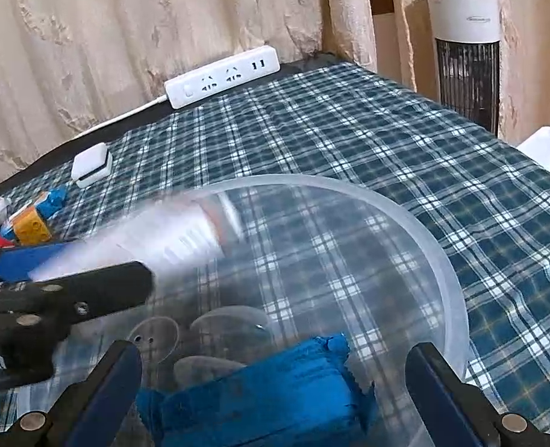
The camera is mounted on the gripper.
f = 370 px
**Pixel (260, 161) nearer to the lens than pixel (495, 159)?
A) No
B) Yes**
A)

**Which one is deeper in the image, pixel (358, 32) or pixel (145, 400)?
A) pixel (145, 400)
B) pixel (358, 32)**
B)

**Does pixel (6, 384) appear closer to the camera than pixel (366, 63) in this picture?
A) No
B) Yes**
B)

